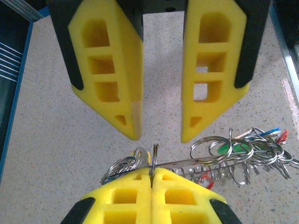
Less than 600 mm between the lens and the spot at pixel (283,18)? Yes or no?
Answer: yes
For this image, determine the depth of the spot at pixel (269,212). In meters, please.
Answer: ~0.254 m
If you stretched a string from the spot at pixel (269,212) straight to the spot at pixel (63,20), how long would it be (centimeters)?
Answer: ~32.7 cm
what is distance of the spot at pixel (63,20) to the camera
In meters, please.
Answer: ~0.066 m
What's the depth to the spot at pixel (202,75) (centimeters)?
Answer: ~7.0 cm
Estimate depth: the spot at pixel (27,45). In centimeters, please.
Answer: ~65.7 cm
